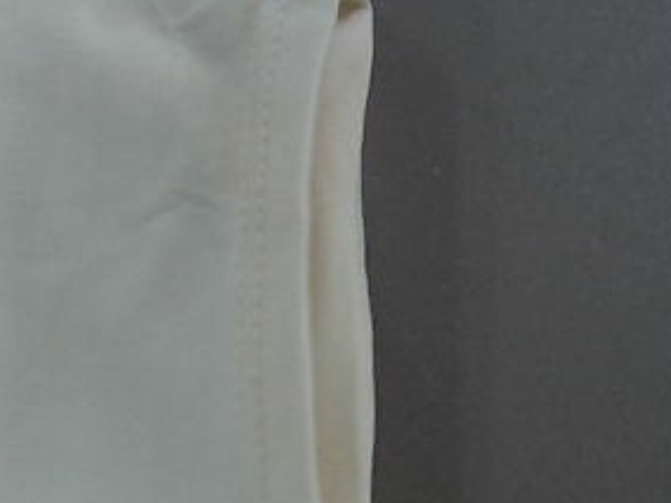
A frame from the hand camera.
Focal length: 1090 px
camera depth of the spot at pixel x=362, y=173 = 8.7 in
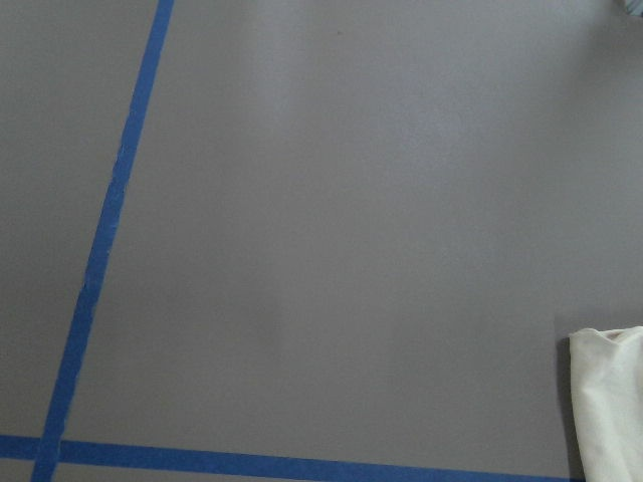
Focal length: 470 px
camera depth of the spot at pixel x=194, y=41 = 11.9 in
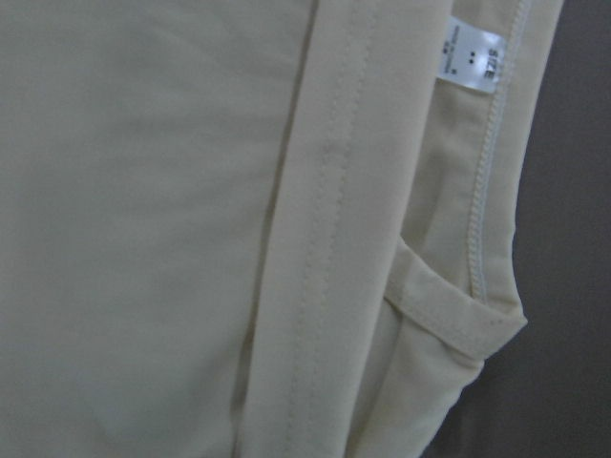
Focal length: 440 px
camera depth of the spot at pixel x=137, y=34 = 5.4 in
